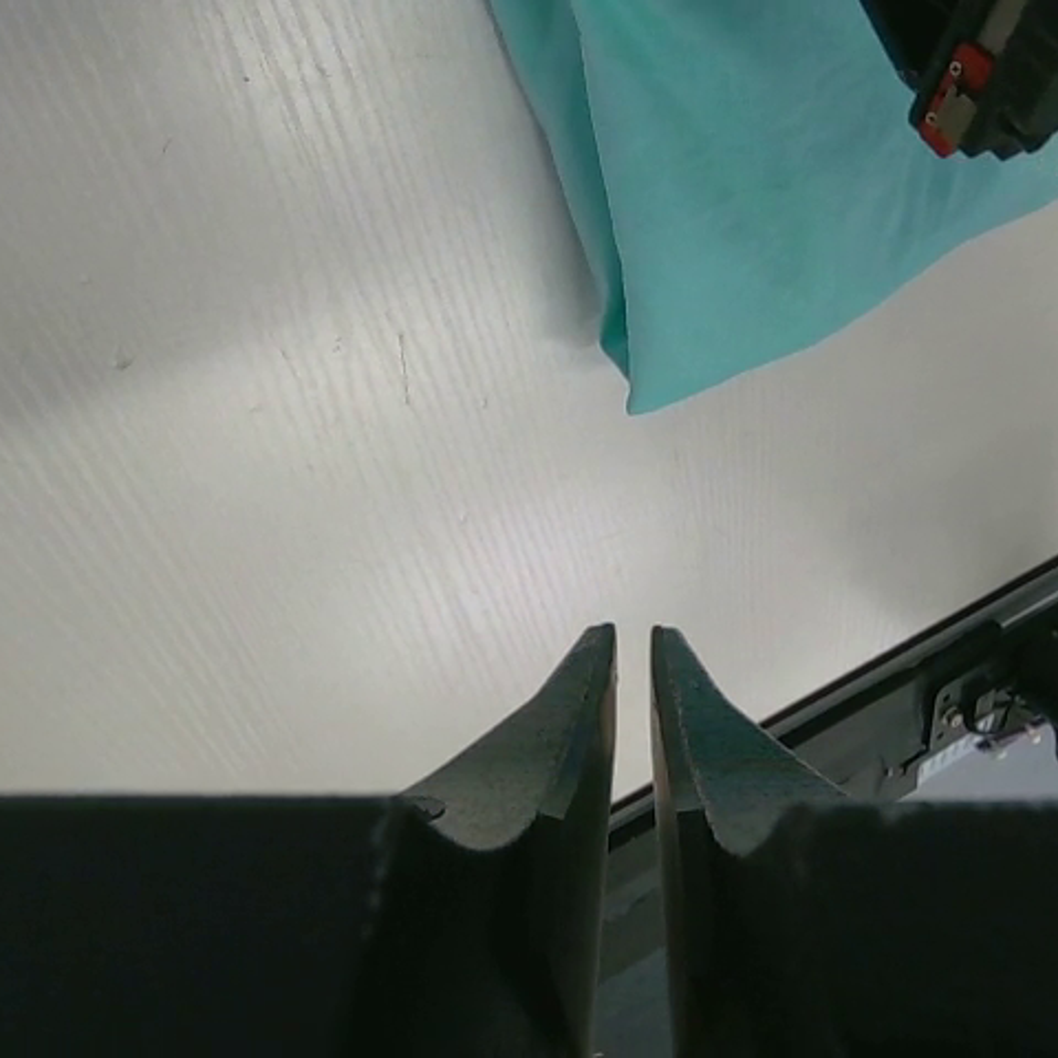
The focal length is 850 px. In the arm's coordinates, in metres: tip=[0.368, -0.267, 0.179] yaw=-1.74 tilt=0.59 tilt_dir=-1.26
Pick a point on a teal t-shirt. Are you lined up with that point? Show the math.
Teal t-shirt: pixel (768, 199)
Spot straight below the gripper: (363, 359)
Offset right in the image ≈ 0.116 m
Offset up in the image ≈ 0.042 m
Image right, in the arm's axes = (cos(yaw), sin(yaw)) = (cos(-1.74), sin(-1.74)) = (-0.168, -0.986)
Image up, in the arm's axes = (-sin(yaw), cos(yaw)) = (0.986, -0.168)
Move = offset right * image right + offset up * image up = 0.116 * (-0.168, -0.986) + 0.042 * (0.986, -0.168) = (0.022, -0.121) m
Target = tip + move = (0.368, -0.267) + (0.022, -0.121) = (0.390, -0.388) m
Length of the move = sqrt(0.022^2 + (-0.121)^2) = 0.123 m
Lined up (within 0.02 m)? 0.123 >= 0.02, so no
